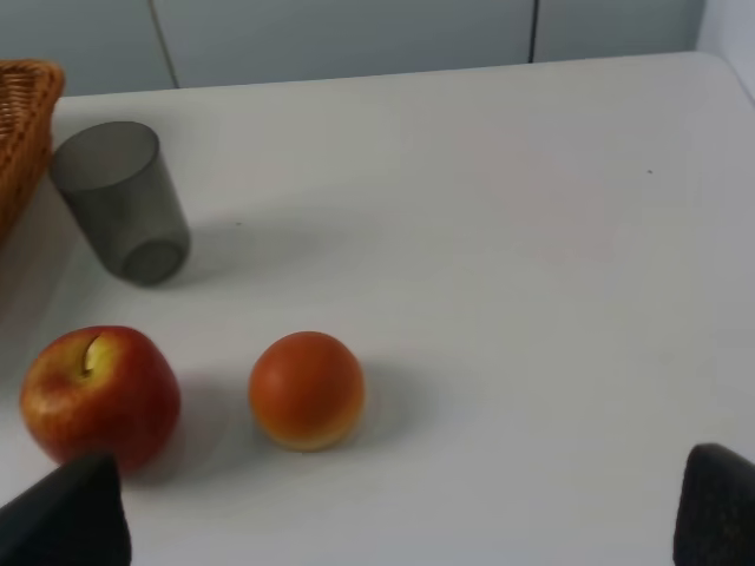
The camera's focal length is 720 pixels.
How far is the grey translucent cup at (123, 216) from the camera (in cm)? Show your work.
Actual size ~ 11.2 cm
Edges: (94, 126), (146, 284)
Size in the image = sqrt((146 - 94)**2 + (284 - 126)**2) = 166 px
Depth = focal length * actual size / size in the image = 720 * 11.2 / 166 = 48.6 cm
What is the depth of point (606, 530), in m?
0.384
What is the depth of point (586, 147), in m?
0.586
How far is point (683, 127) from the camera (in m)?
0.594
